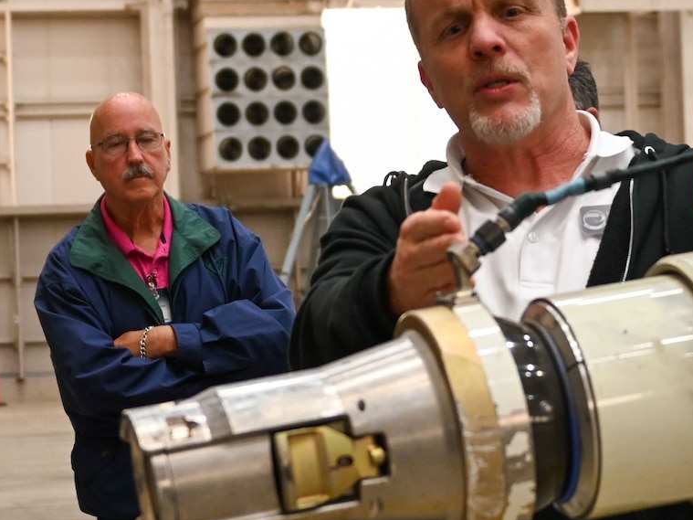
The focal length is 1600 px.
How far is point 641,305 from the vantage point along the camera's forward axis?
1140 millimetres

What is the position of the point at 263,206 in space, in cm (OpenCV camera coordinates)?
(-100, -63, 1919)

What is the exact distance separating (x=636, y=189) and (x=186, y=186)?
17615mm

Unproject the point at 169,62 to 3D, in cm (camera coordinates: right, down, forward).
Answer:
(-207, -229, 1869)

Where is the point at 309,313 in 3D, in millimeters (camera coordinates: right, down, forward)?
(-41, 59, 1783)

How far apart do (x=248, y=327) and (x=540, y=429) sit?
2.48 meters

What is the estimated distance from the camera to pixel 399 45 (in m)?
19.2

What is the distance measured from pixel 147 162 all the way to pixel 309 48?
15169mm

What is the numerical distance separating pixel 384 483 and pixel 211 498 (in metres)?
0.12

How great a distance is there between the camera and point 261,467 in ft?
3.34

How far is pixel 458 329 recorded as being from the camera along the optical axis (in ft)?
3.55

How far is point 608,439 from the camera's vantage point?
1081mm

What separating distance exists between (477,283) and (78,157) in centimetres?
1754

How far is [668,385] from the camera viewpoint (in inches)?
43.5

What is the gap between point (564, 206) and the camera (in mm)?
1916

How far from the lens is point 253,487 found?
40.0 inches

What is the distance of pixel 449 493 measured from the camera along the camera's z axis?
1057 mm

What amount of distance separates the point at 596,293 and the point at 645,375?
0.24ft
